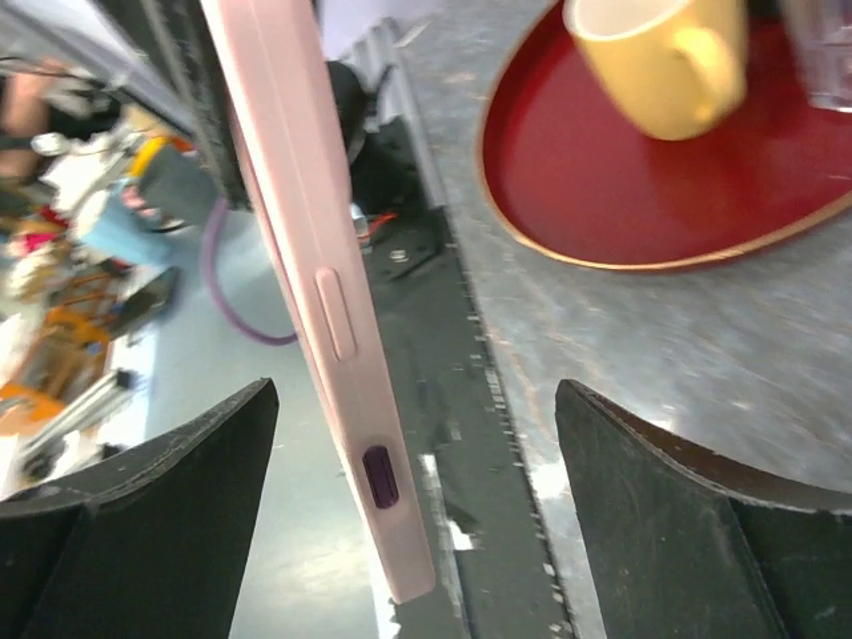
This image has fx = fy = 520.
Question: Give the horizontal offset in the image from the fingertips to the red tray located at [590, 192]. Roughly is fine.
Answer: 12 cm right.

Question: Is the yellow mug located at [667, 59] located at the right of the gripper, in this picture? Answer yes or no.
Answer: Yes.

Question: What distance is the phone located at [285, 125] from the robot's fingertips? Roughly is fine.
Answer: ~9 cm.

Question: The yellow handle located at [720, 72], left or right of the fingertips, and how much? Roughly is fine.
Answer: 14 cm right.

